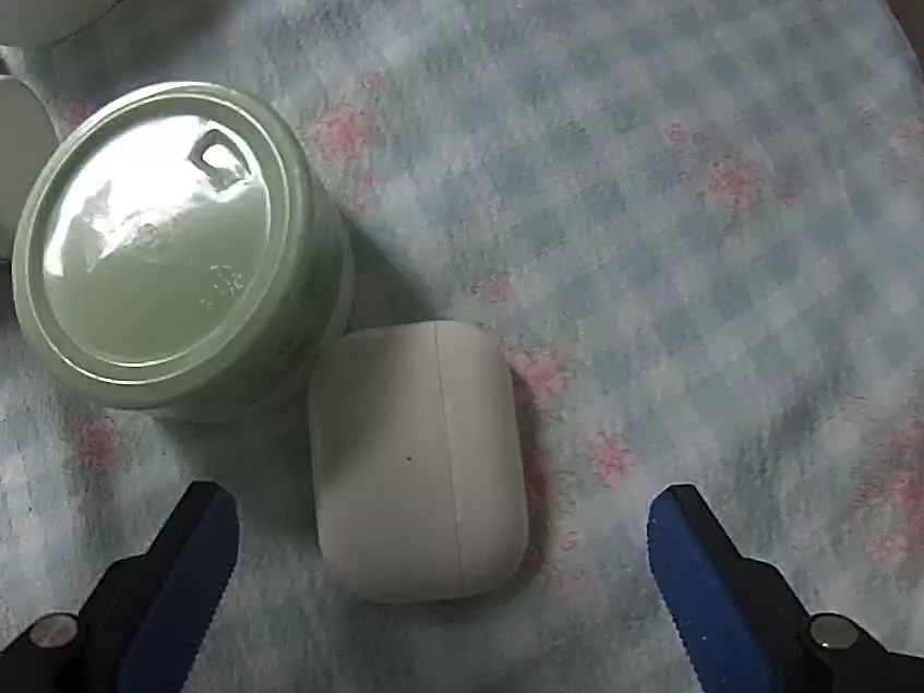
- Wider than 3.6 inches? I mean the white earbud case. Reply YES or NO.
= NO
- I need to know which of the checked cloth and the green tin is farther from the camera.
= checked cloth
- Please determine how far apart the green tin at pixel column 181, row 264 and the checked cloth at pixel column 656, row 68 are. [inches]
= 5.2
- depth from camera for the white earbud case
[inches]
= 5.2
